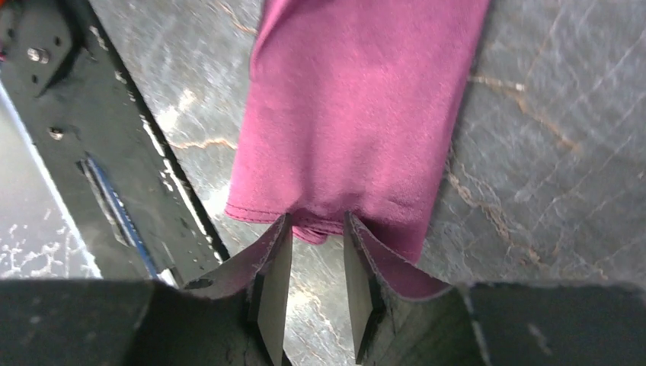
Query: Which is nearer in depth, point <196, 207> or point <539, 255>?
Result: point <539, 255>
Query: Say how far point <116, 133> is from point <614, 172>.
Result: 26.6 centimetres
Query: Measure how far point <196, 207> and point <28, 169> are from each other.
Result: 18.1 centimetres
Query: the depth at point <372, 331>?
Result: 6.9 centimetres
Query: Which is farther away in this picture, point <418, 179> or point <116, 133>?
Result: point <116, 133>
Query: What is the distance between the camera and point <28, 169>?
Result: 27.2 centimetres
